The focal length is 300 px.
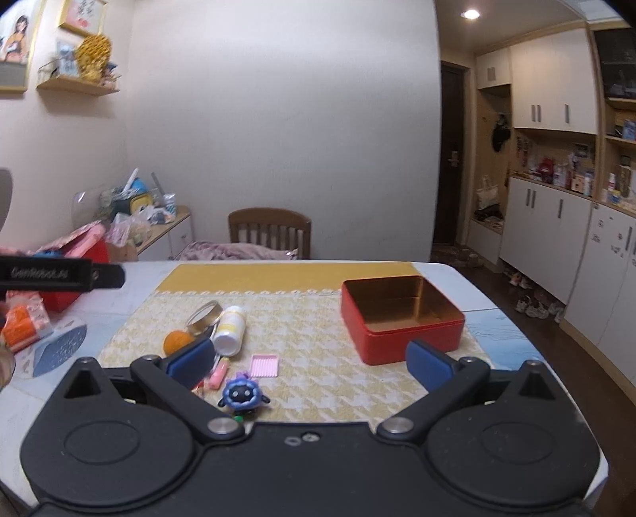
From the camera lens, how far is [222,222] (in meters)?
1.443

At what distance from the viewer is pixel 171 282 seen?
0.705m

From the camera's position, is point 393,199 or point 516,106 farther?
point 516,106

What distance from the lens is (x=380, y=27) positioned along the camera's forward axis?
106.9 cm

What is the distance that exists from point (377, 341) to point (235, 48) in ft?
4.696

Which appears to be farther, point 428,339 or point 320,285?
point 320,285

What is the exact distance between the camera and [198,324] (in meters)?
0.479

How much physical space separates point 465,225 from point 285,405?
3209mm

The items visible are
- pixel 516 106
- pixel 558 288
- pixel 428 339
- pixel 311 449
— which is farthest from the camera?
pixel 516 106

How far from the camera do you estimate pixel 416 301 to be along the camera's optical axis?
607 mm

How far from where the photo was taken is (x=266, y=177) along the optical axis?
4.488 feet

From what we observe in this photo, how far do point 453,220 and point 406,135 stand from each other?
209.4cm

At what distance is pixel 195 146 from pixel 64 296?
987mm

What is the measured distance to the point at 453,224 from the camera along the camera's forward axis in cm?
308.7

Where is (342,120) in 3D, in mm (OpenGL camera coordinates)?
(148, 723, -1277)

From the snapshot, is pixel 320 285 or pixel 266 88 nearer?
pixel 320 285

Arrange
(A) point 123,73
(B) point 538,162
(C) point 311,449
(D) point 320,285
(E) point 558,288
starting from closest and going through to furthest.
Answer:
(C) point 311,449, (D) point 320,285, (A) point 123,73, (E) point 558,288, (B) point 538,162

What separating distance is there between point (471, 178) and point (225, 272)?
2.964 metres

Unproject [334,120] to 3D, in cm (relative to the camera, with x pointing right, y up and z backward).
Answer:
(10.6, 72.0, -127.5)

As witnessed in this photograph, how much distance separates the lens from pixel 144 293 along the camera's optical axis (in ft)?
2.143

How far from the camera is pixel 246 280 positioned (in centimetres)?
71.6

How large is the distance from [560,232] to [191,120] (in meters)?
2.493

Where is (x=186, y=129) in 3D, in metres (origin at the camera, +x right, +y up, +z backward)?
(-0.614, 0.700, -1.238)
